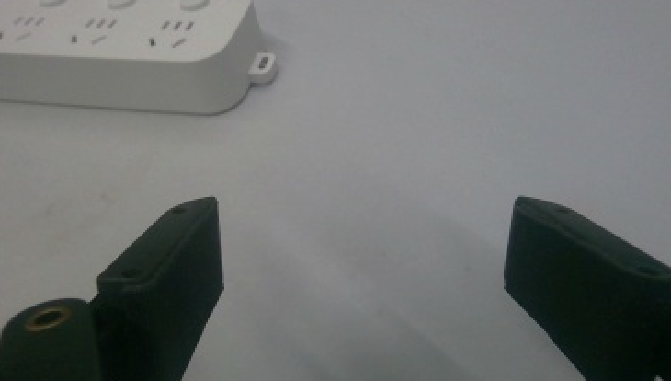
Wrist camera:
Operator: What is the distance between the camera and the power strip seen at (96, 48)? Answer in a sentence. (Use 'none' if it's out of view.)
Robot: I'd estimate 18.3cm.
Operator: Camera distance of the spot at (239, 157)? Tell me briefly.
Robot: 18.1cm.
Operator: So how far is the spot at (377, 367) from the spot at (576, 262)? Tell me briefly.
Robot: Around 7.1cm, point to point.
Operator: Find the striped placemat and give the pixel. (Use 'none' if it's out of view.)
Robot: none
